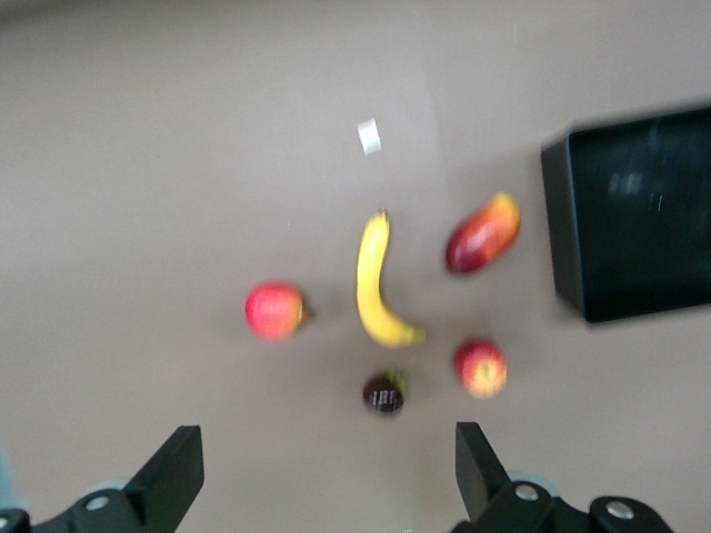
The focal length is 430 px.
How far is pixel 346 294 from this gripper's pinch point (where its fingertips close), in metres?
0.458

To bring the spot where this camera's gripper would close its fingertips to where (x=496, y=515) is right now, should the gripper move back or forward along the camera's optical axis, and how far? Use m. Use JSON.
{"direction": "back", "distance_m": 0.068}

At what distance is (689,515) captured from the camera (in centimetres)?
66.4

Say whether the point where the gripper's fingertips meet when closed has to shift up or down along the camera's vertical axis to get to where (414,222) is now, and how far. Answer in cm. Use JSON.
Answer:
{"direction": "up", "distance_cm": 13.0}

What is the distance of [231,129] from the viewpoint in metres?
0.584

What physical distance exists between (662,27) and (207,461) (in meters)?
0.886

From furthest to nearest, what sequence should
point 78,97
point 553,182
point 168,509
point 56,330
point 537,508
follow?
point 56,330
point 78,97
point 553,182
point 168,509
point 537,508

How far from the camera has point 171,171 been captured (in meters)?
0.597

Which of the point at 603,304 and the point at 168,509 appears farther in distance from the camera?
the point at 603,304

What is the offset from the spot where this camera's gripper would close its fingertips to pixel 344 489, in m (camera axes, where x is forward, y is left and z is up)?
(0.514, 0.012, -0.283)

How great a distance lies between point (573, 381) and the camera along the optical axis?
24.91 inches

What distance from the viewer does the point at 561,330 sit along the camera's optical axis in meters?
0.620

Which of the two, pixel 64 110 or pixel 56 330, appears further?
pixel 56 330

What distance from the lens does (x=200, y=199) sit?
0.603 m

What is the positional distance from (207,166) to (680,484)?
849 mm

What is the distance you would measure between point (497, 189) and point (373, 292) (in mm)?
220

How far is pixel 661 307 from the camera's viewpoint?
1.727 feet

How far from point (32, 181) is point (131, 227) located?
0.498 ft

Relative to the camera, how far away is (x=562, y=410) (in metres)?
0.641

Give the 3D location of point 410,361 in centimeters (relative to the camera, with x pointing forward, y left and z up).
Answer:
(63.6, -7.6, -13.3)

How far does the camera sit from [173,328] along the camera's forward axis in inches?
25.16

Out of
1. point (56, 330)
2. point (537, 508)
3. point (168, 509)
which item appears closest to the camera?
point (537, 508)

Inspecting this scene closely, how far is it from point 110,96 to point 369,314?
1.514 ft

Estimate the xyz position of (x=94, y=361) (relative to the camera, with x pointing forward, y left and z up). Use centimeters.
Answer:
(65.3, 40.4, -13.8)

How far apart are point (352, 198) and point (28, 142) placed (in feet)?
1.509

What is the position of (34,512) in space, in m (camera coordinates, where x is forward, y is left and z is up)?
(0.706, 0.533, -0.397)

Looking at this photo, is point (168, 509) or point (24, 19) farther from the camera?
point (24, 19)
